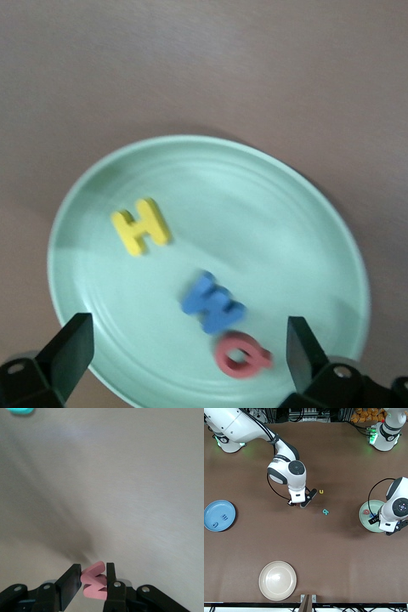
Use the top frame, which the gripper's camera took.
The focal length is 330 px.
What's the left-right and up-down distance between where the gripper is pointing and the glossy pale green plate @ <311, 230>? A rough figure will do.
7 centimetres to the right / 5 centimetres up
how far in front of the tool tip is the glossy pale green plate @ <311, 230>, along the approach
A rough figure will do.
3 centimetres
